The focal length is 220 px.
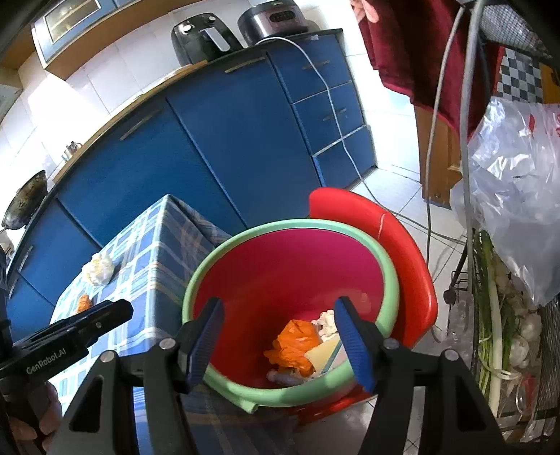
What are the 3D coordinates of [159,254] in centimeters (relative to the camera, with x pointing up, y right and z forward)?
(-3.5, -16.9, 27.6)

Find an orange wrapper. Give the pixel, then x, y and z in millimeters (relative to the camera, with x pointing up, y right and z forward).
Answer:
[295,344], at (-203, 28, 348)

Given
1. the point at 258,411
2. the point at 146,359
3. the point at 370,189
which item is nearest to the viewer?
the point at 146,359

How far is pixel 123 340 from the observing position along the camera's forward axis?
177mm

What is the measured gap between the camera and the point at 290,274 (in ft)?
1.192

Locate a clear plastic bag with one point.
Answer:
(523, 196)

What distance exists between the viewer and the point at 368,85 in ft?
2.620

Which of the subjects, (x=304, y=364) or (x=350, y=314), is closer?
(x=350, y=314)

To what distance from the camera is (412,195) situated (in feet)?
2.923

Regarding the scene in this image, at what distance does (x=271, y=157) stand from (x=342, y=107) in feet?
1.380

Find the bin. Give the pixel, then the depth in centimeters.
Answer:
(241, 235), 32.4 centimeters

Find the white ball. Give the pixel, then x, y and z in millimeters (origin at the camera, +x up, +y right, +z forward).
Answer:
(99, 270), at (-62, -292, 263)

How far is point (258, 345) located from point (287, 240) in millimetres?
203

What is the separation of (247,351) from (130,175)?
23.37 inches

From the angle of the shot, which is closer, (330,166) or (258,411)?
(258,411)

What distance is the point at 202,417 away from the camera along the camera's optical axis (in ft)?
0.456

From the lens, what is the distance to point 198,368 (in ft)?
0.219

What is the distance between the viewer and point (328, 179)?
98.0 cm

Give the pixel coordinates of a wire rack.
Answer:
(551, 340)

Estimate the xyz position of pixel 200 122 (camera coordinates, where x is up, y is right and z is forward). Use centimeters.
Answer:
(33.4, -24.7, 61.1)

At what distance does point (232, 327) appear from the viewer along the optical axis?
0.311 m

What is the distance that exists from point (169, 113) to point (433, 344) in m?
1.007

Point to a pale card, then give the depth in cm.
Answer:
(324, 354), 32.7 cm
